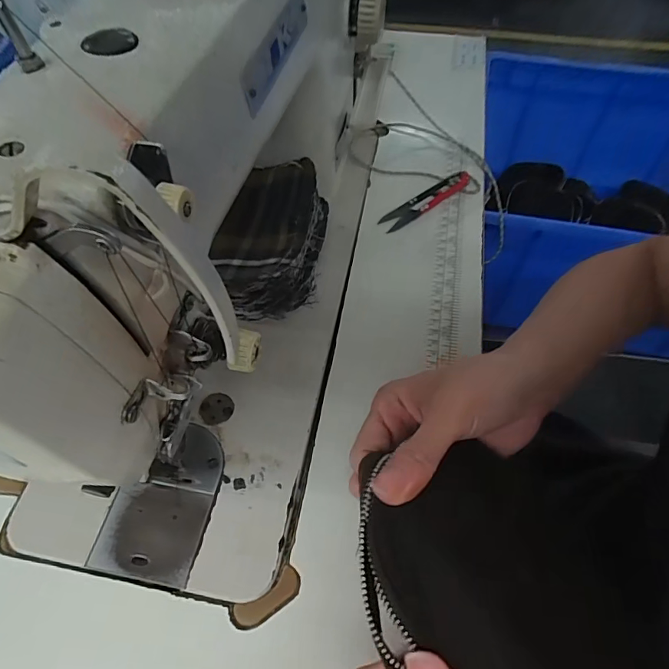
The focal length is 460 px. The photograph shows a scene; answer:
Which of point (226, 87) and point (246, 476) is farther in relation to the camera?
point (246, 476)

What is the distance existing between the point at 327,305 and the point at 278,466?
0.447ft

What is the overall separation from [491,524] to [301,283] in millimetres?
231

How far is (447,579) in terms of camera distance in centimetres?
32.0

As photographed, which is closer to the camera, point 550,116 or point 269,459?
point 269,459

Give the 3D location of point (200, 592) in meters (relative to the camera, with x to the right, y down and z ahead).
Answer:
(-0.079, 0.152, 0.271)

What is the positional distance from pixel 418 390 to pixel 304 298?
16.1 cm

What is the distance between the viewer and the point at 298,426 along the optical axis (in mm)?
326

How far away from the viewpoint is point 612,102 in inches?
28.14

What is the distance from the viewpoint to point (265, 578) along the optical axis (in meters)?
0.27

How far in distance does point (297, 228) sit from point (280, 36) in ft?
0.40

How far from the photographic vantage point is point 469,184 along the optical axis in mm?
452

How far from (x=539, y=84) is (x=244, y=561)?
76.2 centimetres

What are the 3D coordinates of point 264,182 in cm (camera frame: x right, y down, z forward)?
(-5.6, -12.2, 37.0)

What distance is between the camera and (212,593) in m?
0.27

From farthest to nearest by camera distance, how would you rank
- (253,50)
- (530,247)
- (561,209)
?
(561,209) > (530,247) > (253,50)

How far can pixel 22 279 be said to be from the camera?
0.12 metres

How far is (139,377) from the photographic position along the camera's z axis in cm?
16.9

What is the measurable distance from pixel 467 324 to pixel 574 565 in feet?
0.59

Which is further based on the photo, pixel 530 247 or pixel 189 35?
pixel 530 247

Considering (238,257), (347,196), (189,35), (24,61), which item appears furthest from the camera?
(347,196)

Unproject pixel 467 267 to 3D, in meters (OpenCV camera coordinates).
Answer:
(0.118, -0.059, 0.406)

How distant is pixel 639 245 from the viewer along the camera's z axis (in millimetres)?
344
